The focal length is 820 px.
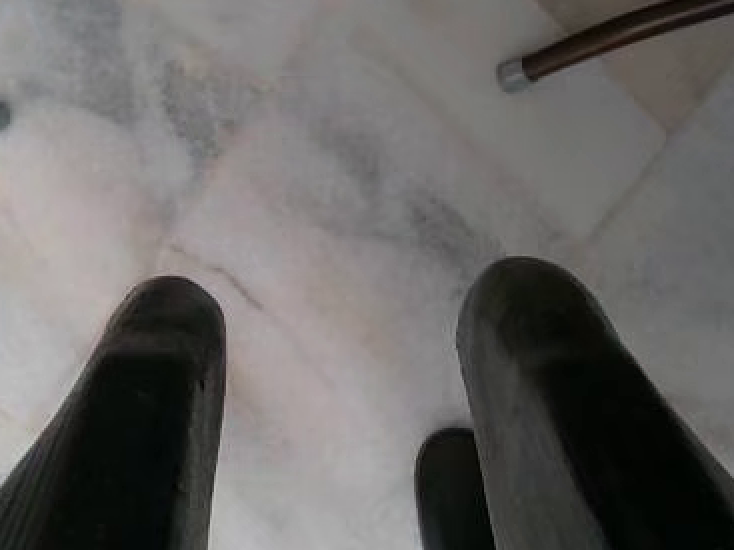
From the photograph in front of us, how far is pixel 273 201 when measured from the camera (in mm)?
700

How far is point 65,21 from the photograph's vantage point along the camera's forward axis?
726mm

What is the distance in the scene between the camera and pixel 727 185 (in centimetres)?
68.6

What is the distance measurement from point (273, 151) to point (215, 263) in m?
0.107

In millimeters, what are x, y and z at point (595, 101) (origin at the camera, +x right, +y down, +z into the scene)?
(182, -140, 696)

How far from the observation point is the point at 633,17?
641mm

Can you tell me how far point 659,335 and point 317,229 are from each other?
0.930 ft

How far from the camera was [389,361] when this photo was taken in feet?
2.251

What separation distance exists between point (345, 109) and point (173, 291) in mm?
623

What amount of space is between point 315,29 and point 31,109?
26.2 centimetres

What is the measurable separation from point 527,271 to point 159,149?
65.0 centimetres

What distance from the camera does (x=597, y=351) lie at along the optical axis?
3.18 inches

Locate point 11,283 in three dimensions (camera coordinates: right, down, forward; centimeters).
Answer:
(-31.2, 0.8, 70.6)

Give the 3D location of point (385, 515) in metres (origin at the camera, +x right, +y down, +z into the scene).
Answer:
(0.013, 0.193, 0.676)

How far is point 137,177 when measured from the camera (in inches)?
27.85

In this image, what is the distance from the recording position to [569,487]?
6.9 cm

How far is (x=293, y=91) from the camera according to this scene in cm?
70.7

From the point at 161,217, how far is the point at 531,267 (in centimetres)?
63.6
